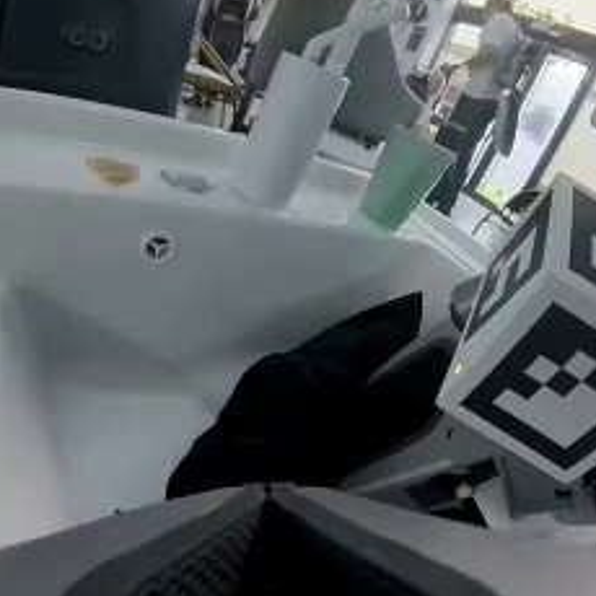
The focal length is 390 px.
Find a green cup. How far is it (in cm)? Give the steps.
Position in the image: (410, 167)
Opposite edges: (381, 226), (424, 140)
Span in the image = sqrt((424 - 381)^2 + (226 - 140)^2) = 96 px
Actual span: about 9.4 cm
Depth = focal length * actual span / span in the image = 390 * 9.4 / 96 = 38.2 cm
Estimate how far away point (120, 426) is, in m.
0.263
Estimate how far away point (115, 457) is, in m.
0.242
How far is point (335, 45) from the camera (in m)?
0.258
